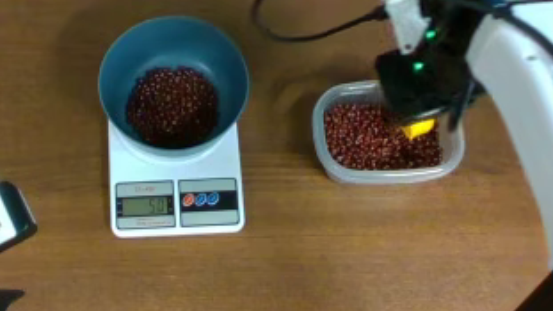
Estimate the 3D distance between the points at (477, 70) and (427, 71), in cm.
12.1
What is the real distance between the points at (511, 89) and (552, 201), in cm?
8.0
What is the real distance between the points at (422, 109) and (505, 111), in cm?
18.0
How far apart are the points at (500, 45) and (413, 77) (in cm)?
18.7
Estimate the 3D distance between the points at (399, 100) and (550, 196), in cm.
24.5
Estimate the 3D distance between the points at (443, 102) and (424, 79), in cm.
4.0
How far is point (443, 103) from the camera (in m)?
0.719
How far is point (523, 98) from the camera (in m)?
0.515
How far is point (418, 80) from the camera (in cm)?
70.7
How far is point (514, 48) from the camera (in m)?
0.520
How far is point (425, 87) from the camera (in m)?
0.705
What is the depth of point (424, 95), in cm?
72.0
